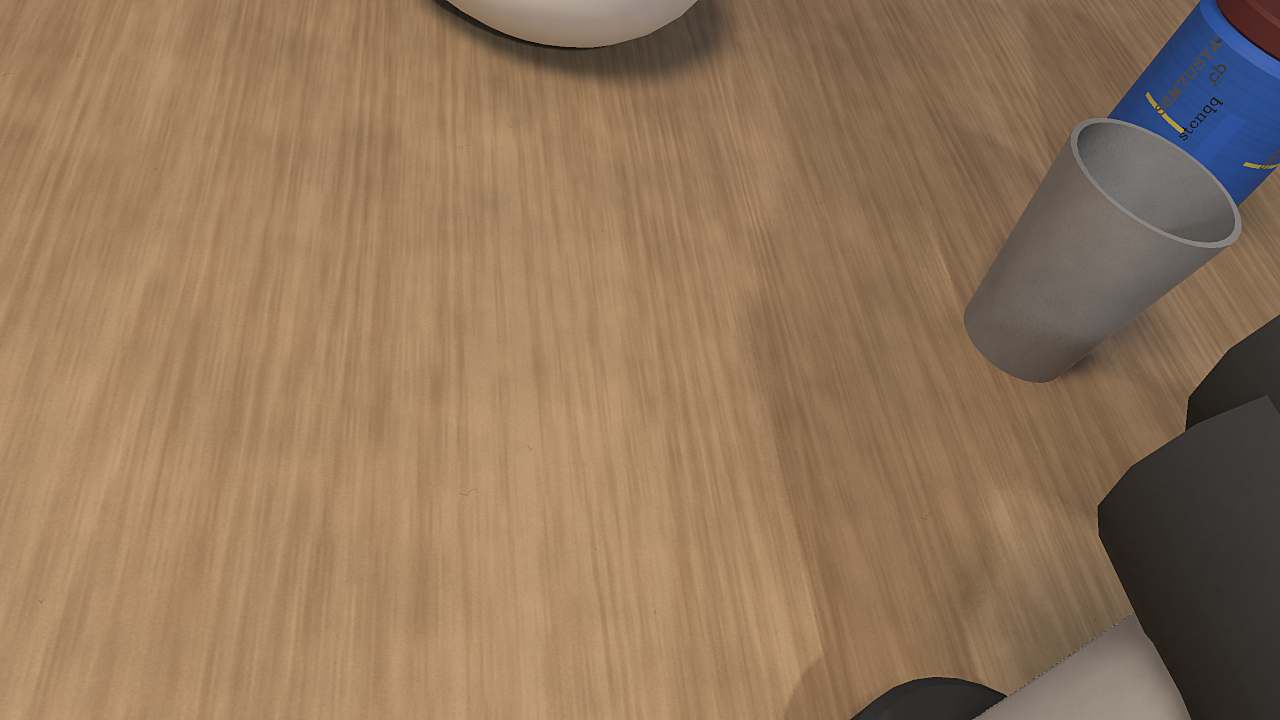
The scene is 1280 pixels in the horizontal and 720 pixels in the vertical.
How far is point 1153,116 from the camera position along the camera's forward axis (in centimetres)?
53.0

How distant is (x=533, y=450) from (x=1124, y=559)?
0.211 metres

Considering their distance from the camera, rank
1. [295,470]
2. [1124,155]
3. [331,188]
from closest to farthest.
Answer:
[295,470], [331,188], [1124,155]

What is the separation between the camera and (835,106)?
58.2 centimetres

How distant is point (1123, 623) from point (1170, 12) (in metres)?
0.773

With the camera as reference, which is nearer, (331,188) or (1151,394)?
(331,188)

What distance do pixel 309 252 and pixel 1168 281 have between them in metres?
0.349

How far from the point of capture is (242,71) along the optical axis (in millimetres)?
450

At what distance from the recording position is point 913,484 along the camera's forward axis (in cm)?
41.4

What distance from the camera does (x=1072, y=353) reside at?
45.8cm

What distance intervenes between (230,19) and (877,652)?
39.7 cm

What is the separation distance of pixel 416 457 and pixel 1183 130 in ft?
1.390

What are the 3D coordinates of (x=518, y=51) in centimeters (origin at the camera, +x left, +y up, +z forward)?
(6.3, 16.0, 52.2)

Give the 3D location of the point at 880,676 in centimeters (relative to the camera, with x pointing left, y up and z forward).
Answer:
(-8.4, -11.1, 35.2)

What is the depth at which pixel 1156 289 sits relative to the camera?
0.419 meters

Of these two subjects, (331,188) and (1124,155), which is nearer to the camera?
(331,188)

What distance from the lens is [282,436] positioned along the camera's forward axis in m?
0.341

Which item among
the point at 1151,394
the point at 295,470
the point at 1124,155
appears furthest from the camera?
the point at 1151,394

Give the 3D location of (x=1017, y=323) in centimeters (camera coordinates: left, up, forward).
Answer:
(-17.1, 1.7, 45.7)

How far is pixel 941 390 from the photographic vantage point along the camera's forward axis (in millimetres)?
456

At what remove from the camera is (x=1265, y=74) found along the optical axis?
48.4cm

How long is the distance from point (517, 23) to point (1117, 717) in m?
0.392
